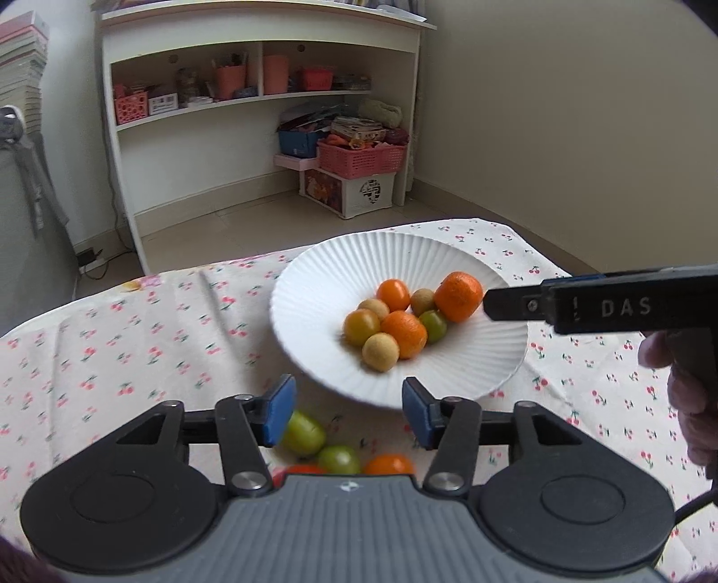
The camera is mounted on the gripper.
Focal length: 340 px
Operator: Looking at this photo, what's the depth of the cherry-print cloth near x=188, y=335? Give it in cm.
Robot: About 27.0 cm.
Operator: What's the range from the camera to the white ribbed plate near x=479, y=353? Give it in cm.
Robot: Depth: 24.7 cm.
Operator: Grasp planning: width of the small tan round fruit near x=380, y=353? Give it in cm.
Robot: That'd be about 2.6 cm.
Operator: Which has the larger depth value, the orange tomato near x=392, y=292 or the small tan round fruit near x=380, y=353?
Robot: The orange tomato.
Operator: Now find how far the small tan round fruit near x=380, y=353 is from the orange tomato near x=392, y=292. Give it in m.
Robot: Straight line: 0.077 m.
